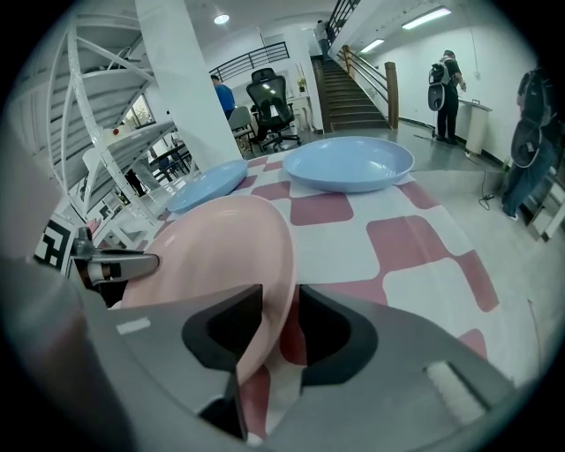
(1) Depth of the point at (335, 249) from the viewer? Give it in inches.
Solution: 5 inches
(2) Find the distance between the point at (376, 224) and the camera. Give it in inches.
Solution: 5 inches
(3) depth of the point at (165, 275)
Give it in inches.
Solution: 6 inches
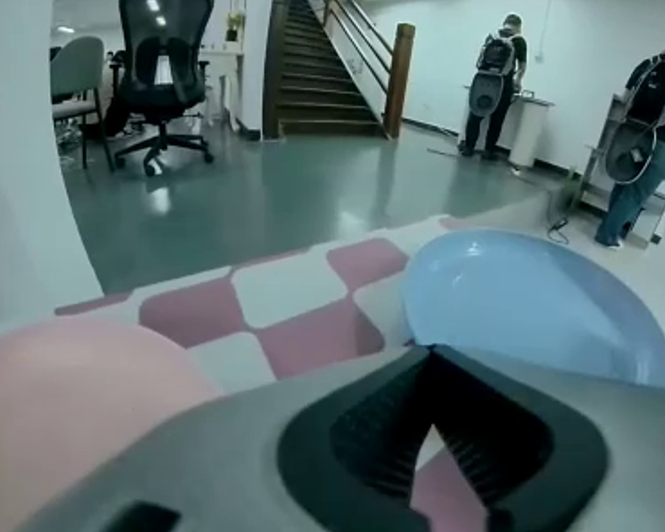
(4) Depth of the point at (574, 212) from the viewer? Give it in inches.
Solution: 75 inches
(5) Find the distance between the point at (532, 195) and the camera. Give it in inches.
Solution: 62 inches
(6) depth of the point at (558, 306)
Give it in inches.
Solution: 9 inches
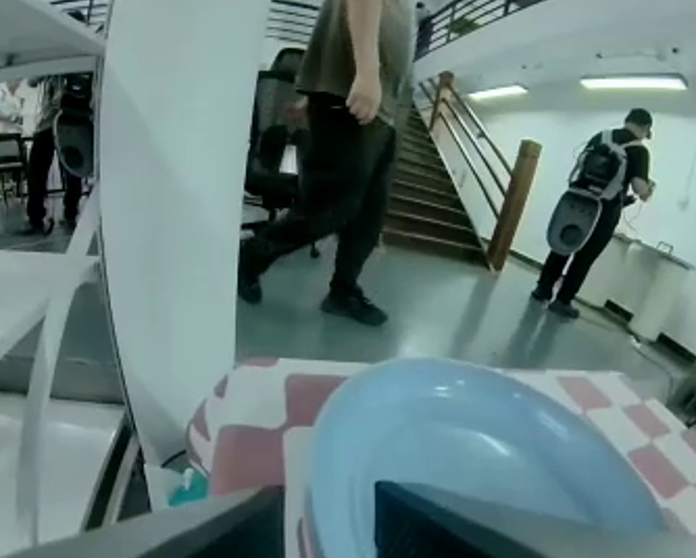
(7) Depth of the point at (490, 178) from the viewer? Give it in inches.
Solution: 141 inches
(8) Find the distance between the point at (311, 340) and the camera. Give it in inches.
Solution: 46 inches
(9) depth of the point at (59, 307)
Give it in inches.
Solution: 14 inches
